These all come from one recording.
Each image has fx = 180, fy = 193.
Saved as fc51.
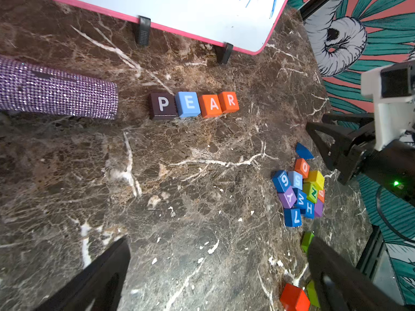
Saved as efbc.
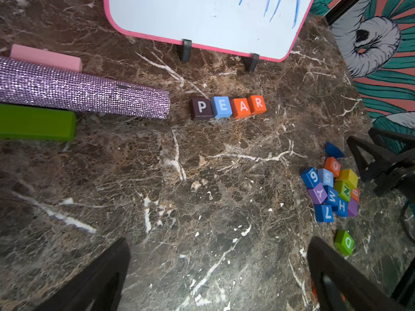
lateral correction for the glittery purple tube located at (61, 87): Left by 15.9cm
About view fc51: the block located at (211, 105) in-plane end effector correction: Left by 0.9cm / up by 1.2cm
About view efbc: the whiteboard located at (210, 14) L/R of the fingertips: Left
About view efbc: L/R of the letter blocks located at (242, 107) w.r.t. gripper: Right
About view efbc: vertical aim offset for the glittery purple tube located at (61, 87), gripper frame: Up by 5.3cm
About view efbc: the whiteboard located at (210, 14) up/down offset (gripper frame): Up by 12.8cm
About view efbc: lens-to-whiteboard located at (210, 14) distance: 28.0cm
